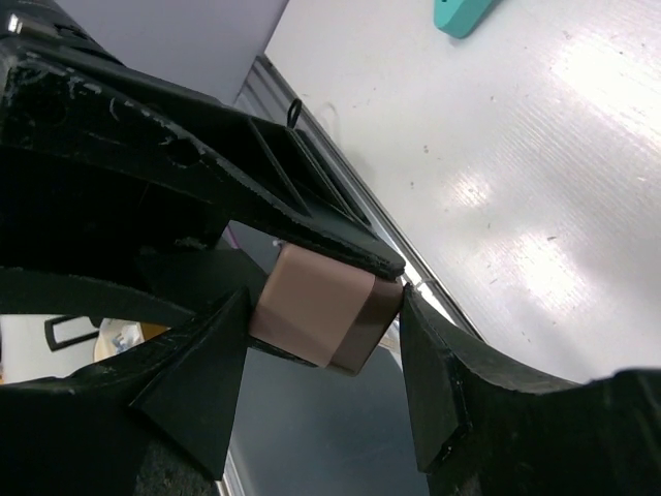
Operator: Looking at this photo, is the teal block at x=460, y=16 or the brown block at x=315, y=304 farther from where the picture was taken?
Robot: The teal block.
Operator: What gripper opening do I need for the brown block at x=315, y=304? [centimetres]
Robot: 4.4 cm.
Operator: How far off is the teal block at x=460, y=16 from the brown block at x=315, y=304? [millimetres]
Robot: 379 mm.
